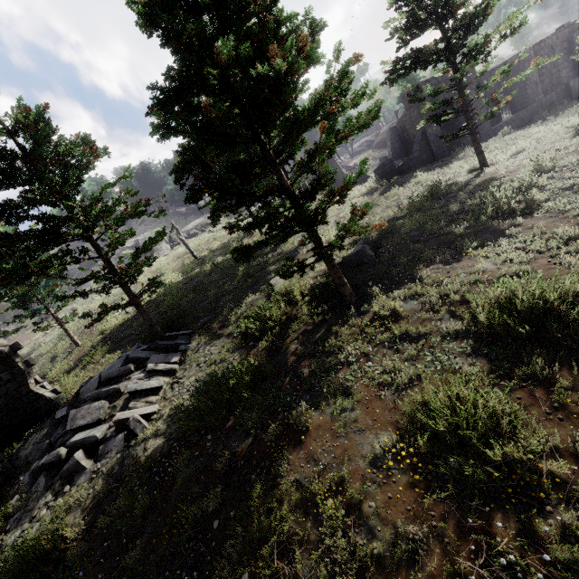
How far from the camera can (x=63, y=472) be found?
8477 mm

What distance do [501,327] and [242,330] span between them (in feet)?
25.8

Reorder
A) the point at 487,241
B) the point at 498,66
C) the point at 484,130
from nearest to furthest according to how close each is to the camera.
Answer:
the point at 487,241, the point at 484,130, the point at 498,66

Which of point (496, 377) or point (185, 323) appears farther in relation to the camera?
point (185, 323)

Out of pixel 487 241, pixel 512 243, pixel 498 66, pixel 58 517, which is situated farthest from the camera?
pixel 498 66

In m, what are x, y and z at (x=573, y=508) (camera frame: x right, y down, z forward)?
(3.25, 2.51, 3.32)

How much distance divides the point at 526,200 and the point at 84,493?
1610cm

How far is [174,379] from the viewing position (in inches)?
400

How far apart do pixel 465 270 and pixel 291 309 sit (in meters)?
5.44

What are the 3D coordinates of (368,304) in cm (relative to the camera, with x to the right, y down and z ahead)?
(232, 44, 850)

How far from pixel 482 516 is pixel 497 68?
121 ft

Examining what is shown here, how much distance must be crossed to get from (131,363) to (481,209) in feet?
48.6

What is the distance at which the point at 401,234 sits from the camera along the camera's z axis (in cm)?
1278

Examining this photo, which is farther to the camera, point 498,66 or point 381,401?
point 498,66

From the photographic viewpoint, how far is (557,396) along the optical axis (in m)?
4.45

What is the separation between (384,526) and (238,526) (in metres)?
2.50

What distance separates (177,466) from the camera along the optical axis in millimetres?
6508

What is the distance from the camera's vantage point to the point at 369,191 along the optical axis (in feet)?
75.0

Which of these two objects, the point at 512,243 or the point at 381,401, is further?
the point at 512,243

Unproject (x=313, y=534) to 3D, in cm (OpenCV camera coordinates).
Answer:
(35, 355, 420)

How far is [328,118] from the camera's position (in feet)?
23.2

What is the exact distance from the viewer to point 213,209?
8.79 metres

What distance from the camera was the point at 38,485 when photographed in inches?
340
